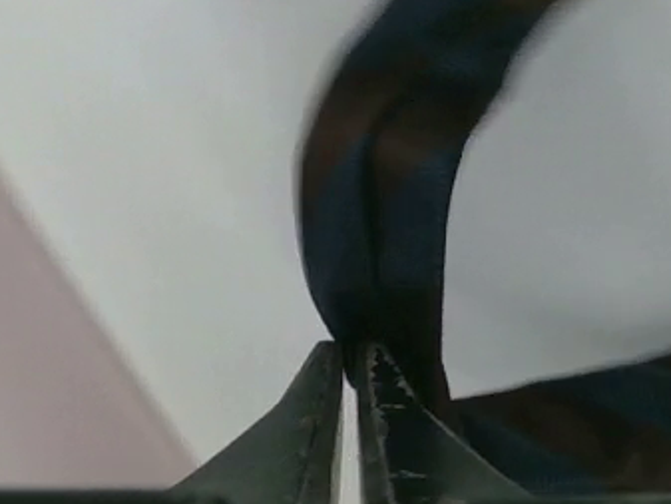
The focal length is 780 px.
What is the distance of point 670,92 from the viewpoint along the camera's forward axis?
16.6cm

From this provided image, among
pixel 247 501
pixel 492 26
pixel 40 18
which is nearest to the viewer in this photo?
pixel 247 501

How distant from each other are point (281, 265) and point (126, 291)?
80mm

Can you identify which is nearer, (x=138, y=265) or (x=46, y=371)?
(x=138, y=265)

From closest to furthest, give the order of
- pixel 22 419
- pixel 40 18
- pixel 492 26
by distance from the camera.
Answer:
pixel 492 26 → pixel 40 18 → pixel 22 419

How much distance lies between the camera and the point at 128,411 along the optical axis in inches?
15.15

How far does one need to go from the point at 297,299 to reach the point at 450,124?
79 millimetres

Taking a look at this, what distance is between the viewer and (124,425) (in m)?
0.381

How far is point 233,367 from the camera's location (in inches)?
10.78

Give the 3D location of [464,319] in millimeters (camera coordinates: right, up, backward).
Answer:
(36, -19, -213)

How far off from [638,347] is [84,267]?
209mm

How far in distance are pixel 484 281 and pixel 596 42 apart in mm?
67

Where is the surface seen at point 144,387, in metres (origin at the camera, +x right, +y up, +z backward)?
(-0.075, -0.053, -0.308)

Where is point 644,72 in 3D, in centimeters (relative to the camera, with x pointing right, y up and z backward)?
(6.7, 3.9, -16.7)

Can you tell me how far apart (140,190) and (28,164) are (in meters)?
0.062

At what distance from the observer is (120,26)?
0.253 metres

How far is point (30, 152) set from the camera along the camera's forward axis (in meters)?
0.302

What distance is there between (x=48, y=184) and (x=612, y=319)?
0.706ft

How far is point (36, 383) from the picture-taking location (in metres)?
0.369

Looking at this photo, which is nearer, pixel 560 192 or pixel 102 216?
pixel 560 192

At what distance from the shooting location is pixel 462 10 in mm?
185

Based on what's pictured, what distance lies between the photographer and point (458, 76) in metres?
0.192

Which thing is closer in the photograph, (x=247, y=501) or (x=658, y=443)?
(x=247, y=501)
